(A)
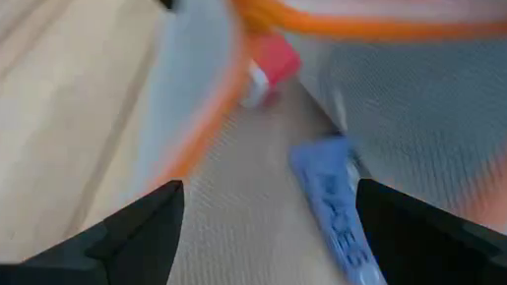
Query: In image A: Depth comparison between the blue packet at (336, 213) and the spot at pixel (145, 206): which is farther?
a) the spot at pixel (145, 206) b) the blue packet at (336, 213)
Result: b)
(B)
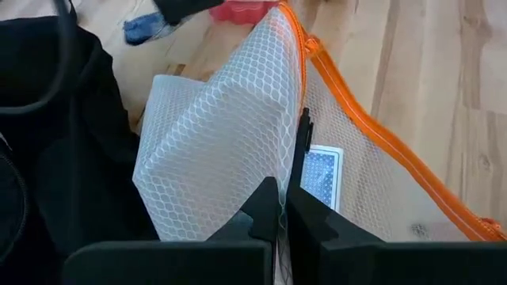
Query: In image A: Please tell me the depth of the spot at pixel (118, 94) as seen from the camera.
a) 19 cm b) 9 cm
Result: a)
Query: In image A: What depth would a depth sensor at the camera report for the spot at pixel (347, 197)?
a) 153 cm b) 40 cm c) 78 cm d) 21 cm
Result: d)
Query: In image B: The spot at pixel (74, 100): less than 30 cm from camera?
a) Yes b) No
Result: a)
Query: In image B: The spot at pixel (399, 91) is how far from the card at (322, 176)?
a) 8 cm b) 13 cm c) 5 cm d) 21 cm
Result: b)
